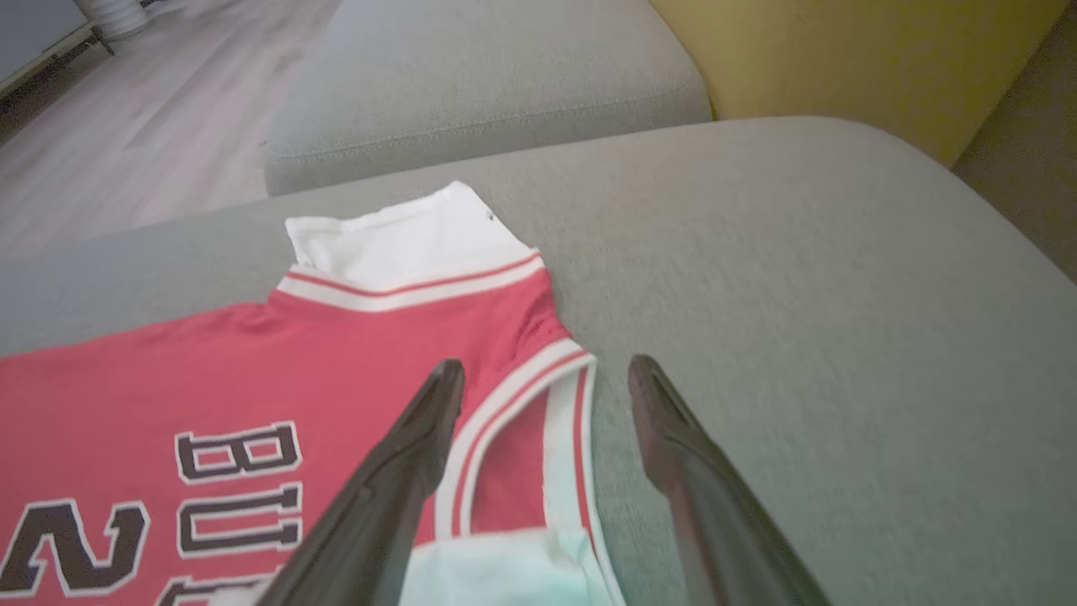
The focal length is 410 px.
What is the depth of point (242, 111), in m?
1.354
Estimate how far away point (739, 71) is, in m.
0.458
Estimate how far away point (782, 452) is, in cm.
17.9
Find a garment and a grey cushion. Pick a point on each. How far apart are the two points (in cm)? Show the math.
Garment: at (196, 423), depth ~ 21.0 cm
Grey cushion: at (439, 82), depth ~ 47.8 cm
Gap in the image plane ~ 34.6 cm
Depth gap = 47.8 - 21.0 = 26.8 cm
Straight-line distance = sqrt(gap in the image plane**2 + depth gap**2) = sqrt(34.6**2 + 26.8**2) = 43.8 cm
